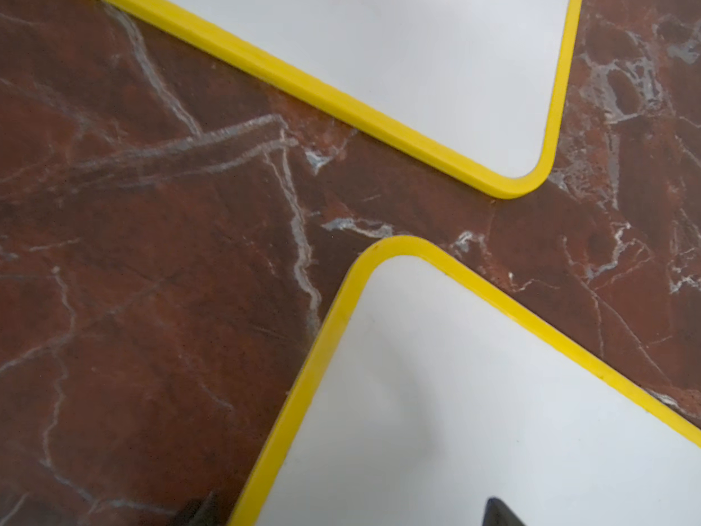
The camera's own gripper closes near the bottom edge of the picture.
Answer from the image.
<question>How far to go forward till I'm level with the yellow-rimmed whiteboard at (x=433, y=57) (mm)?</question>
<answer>91 millimeters.</answer>
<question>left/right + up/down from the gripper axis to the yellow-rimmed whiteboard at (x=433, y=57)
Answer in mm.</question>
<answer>Right: 31 millimeters and up: 100 millimeters.</answer>
